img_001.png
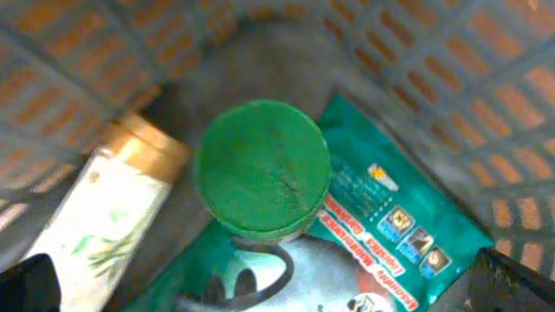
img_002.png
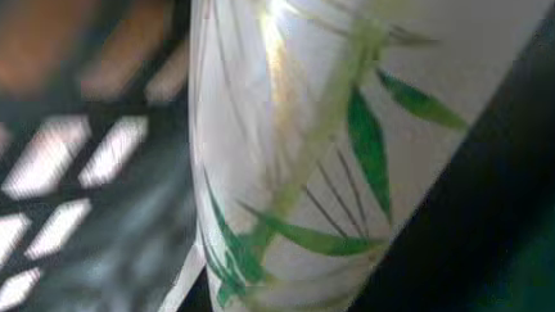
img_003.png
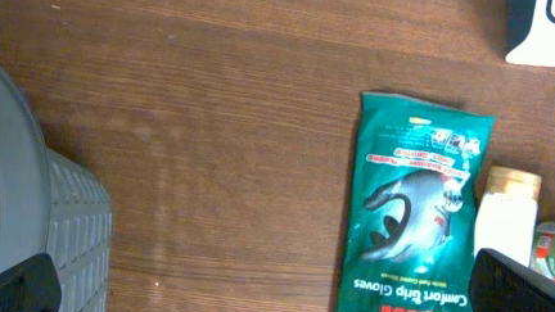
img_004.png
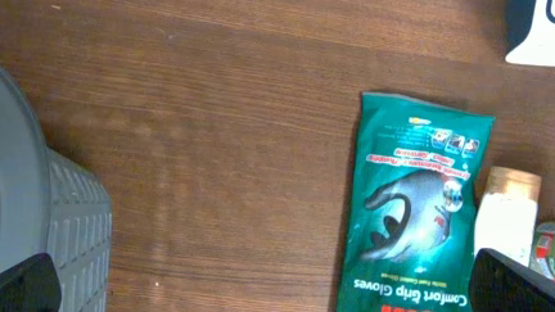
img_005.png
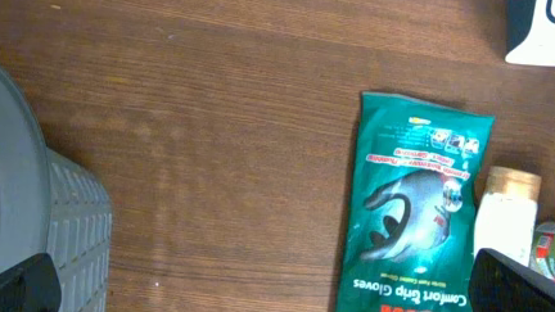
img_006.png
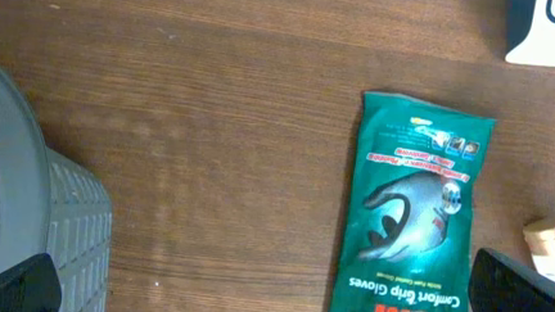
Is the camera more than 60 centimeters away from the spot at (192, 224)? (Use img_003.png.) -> No
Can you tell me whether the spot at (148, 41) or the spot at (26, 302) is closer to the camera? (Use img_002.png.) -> The spot at (148, 41) is in front.
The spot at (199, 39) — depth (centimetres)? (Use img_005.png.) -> Somewhere near 44.6 centimeters.
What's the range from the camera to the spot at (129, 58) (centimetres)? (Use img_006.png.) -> The depth is 43.6 centimeters.
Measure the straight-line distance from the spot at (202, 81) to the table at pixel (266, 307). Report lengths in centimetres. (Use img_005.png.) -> It's about 24.2 centimeters.
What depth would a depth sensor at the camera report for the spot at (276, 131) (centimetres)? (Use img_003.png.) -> About 44.6 centimeters.
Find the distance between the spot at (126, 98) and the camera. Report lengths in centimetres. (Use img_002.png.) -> Maybe 10.9 centimeters.
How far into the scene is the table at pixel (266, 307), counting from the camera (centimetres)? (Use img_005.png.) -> Roughly 42.9 centimeters from the viewpoint.
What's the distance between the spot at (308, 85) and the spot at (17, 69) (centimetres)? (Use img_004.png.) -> roughly 30.9 centimeters
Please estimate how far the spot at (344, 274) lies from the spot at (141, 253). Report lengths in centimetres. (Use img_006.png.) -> Estimated: 20.5 centimeters.
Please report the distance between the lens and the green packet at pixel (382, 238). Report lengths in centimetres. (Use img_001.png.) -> Looks like 27.0 centimeters.
